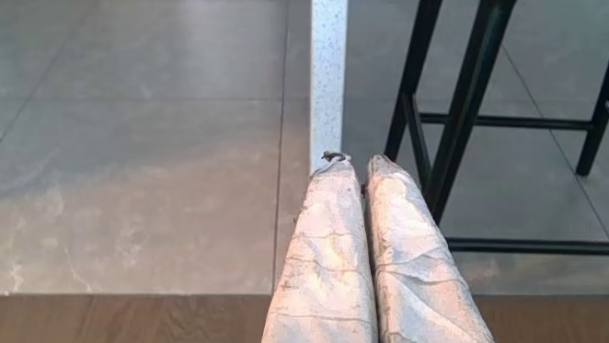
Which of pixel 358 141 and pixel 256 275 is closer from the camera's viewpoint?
pixel 256 275

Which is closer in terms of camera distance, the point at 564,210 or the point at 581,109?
the point at 564,210

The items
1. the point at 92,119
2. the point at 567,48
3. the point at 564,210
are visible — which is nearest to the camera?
the point at 564,210

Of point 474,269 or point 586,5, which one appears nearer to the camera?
point 474,269

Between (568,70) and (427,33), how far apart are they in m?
0.76

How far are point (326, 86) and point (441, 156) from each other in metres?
0.19

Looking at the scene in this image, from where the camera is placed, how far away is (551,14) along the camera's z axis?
6.252 feet

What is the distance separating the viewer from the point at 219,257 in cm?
105.6

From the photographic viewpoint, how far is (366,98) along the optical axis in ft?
4.89

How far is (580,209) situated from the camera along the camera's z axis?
117.2 centimetres

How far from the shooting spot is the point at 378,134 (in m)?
1.37

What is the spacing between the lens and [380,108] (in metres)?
1.45

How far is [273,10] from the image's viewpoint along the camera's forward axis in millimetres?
1915

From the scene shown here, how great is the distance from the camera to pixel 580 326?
94.5 centimetres

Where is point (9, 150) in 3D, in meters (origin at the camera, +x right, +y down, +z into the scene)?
(-0.643, -0.045, 1.308)

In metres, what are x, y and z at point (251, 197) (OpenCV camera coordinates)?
(-0.105, 0.053, 1.196)

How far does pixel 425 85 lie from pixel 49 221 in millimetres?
959

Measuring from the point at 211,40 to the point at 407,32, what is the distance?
0.57m

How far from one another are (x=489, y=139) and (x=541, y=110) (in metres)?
0.20

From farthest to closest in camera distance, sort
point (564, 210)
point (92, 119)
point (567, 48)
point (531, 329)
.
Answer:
1. point (567, 48)
2. point (92, 119)
3. point (564, 210)
4. point (531, 329)

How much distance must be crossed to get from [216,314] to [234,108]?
629 millimetres

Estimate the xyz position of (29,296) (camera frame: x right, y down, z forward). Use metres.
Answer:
(-0.459, 0.210, 0.986)

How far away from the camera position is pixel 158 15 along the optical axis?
188.7 cm
